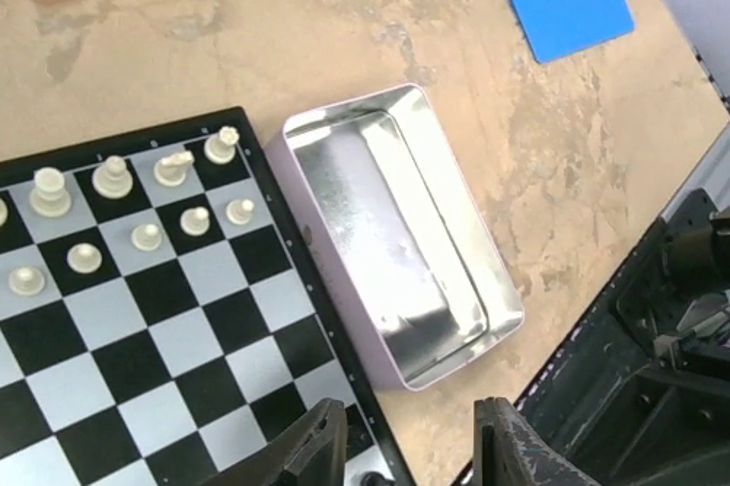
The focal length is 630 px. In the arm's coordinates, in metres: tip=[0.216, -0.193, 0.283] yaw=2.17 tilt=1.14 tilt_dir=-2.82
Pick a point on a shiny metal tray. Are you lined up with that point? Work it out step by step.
Shiny metal tray: pixel (362, 157)
Spot straight below the gripper: (209, 436)
Error right in the image ≈ 0.092 m
Error up in the image ≈ 0.201 m
Image right, in the arm's axes = (cos(yaw), sin(yaw)) = (cos(2.17), sin(2.17)) = (-0.564, 0.826)
Image up, in the arm's axes = (-sin(yaw), cos(yaw)) = (-0.826, -0.564)
Move = error right × image right + error up × image up = 0.092 × (-0.564, 0.826) + 0.201 × (-0.826, -0.564) = (-0.218, -0.037) m
Goal = tip + move = (0.216, -0.193) + (-0.218, -0.037) = (-0.002, -0.230) m
Length of the move = √((-0.218)² + (-0.037)²) = 0.221 m
Lined up (within 0.02 m)? 0.221 ≥ 0.02, so no
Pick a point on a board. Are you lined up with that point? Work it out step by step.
Board: pixel (44, 412)
Spot straight below the gripper: (209, 436)
Error right in the image ≈ -0.083 m
Error up in the image ≈ 0.010 m
Image right, in the arm's axes = (cos(yaw), sin(yaw)) = (cos(2.17), sin(2.17)) = (-0.564, 0.826)
Image up, in the arm's axes = (-sin(yaw), cos(yaw)) = (-0.826, -0.564)
Move = error right × image right + error up × image up = -0.083 × (-0.564, 0.826) + 0.010 × (-0.826, -0.564) = (0.039, -0.074) m
Goal = tip + move = (0.216, -0.193) + (0.039, -0.074) = (0.255, -0.267) m
Length of the move = √(0.039² + (-0.074)²) = 0.084 m
Lined up (within 0.02 m)? 0.084 ≥ 0.02, so no
